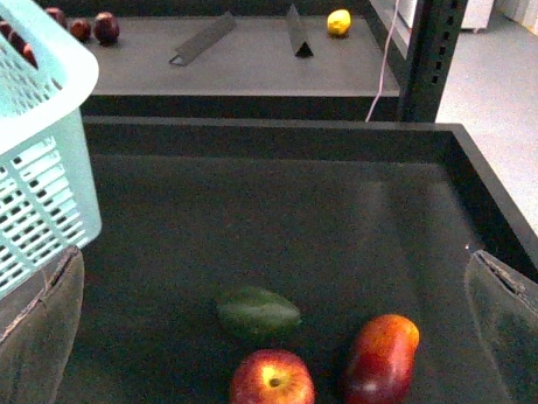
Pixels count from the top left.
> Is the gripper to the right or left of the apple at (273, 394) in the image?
Left
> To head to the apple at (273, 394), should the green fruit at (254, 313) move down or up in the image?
Down
